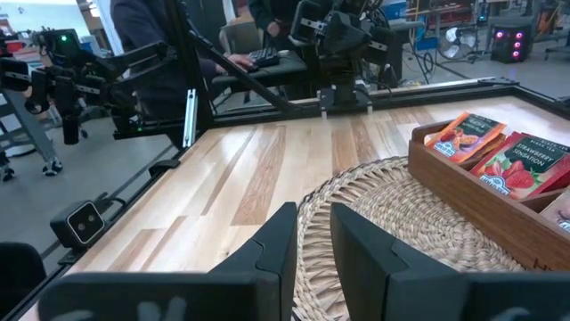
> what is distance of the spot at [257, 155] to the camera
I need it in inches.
About 22.0 inches
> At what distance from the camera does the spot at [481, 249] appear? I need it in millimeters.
About 272 millimeters
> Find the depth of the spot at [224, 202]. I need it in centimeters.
About 42.7 centimeters
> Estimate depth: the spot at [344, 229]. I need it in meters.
About 0.086 meters
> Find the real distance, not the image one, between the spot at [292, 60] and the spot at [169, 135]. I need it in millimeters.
About 606 millimeters
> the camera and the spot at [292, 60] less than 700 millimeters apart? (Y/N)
N
